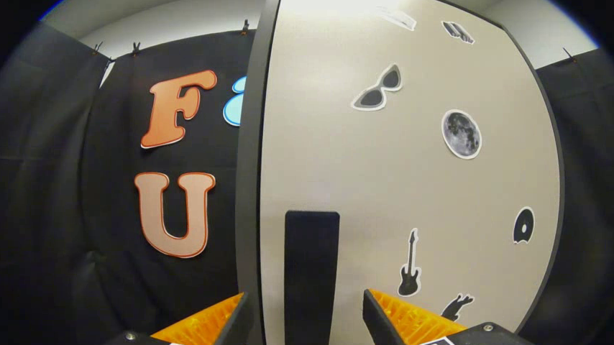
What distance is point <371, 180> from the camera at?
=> 6.4 in
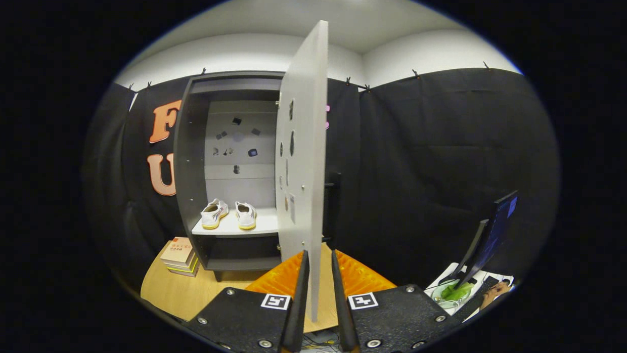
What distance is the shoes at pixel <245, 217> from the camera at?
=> 20.8 in
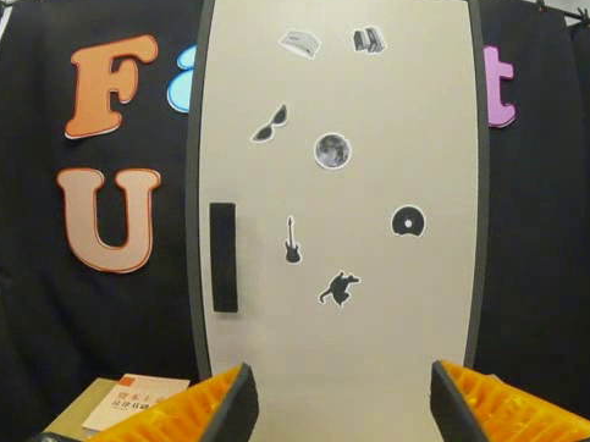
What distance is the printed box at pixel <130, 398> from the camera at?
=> 28.4 in
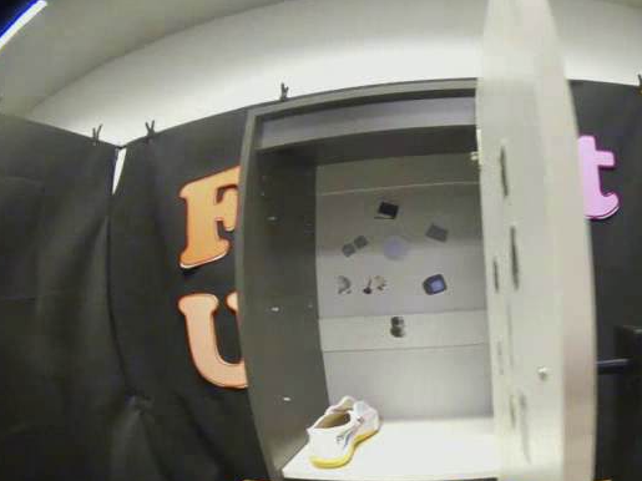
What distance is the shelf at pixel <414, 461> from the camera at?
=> 20.3 in
